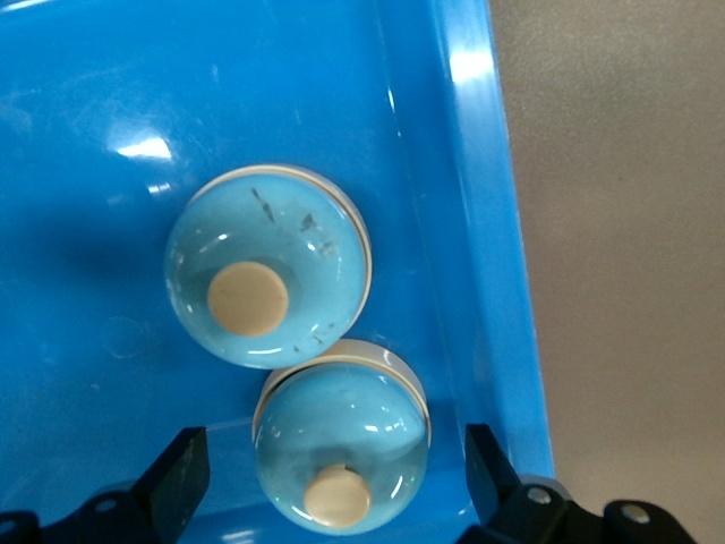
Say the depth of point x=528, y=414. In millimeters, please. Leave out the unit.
131
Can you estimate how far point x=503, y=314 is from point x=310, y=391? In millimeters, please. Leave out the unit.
62
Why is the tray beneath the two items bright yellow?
The tray is blue, not yellow.
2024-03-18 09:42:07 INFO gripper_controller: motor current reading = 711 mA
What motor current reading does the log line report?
The log line reports a motor current reading of 711 mA.
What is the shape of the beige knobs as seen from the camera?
The beige knobs appear round.
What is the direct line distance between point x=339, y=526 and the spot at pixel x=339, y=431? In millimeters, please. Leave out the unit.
28
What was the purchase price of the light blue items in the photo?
The photo cannot show their price.
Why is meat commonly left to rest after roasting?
Resting allows the juices to redistribute, so the meat remains moist when it is carved.
